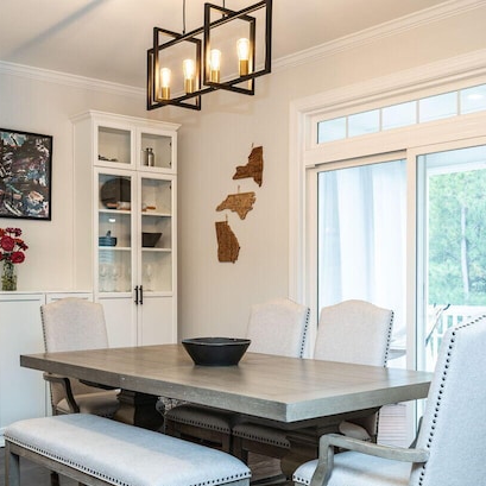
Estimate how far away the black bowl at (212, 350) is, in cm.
310.5
